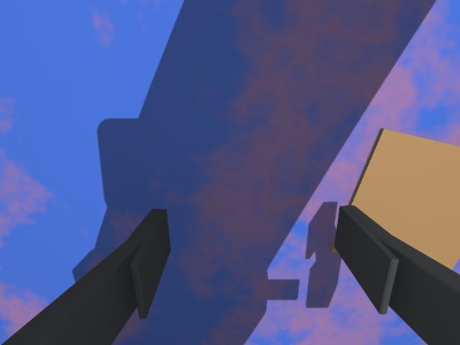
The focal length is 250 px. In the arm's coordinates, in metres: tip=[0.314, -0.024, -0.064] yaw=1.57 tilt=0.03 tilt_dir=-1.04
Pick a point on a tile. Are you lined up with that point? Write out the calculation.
Tile: at (413, 193)
Where the gripper would land: (250, 213)
Error right in the image ≈ 0.078 m
Error up in the image ≈ 0.011 m
Image right, in the arm's axes = (cos(yaw), sin(yaw)) = (cos(1.57), sin(1.57)) = (0.001, 1.000)
Image up, in the arm's axes = (-sin(yaw), cos(yaw)) = (-1.000, 0.001)
Move = error right × image right + error up × image up = 0.078 × (0.001, 1.000) + 0.011 × (-1.000, 0.001) = (-0.011, 0.078) m
Target = tip + move = (0.314, -0.024) + (-0.011, 0.078) = (0.303, 0.054) m
Distance to move = √((-0.011)² + 0.078²) = 0.079 m
Lined up (within 0.02 m)? 0.079 ≥ 0.02, so no
